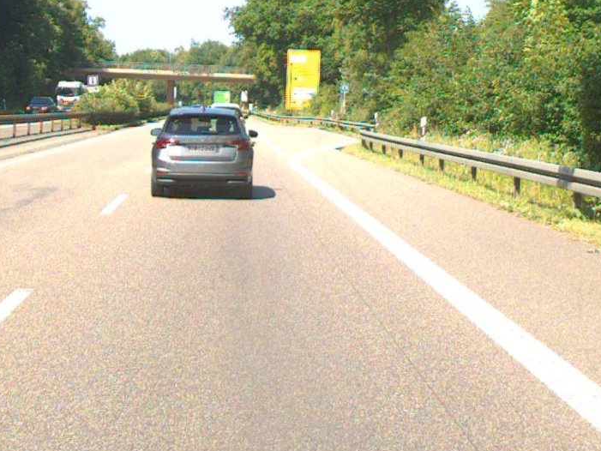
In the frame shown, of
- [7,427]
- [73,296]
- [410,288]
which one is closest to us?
[7,427]

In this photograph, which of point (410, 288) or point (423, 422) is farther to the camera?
point (410, 288)

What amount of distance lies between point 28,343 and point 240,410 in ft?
7.75

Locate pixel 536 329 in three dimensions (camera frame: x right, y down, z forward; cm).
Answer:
(168, 70, 1005)

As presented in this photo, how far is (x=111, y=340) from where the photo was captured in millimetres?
9204

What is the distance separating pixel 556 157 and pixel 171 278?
12.4 m

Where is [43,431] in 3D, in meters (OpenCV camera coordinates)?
(-1.22, 0.93, 6.65)

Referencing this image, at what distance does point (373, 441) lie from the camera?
667 cm

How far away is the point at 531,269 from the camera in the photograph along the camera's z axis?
13748mm

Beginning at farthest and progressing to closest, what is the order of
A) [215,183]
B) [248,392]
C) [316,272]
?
[215,183] > [316,272] > [248,392]

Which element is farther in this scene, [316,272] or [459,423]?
[316,272]

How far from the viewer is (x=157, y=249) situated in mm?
15056

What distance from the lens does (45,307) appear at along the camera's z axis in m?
10.6

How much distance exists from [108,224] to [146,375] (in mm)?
9979

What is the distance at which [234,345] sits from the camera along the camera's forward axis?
907 cm

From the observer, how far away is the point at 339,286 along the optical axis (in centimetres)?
1208

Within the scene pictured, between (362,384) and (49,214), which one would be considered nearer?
(362,384)

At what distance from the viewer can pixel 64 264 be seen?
1348cm

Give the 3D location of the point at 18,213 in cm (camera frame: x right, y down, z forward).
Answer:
(-390, -15, 1908)

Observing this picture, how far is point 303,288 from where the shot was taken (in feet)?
39.6

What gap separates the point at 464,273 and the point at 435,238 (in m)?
3.59

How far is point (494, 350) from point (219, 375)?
2.01 metres

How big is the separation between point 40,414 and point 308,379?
5.50 ft
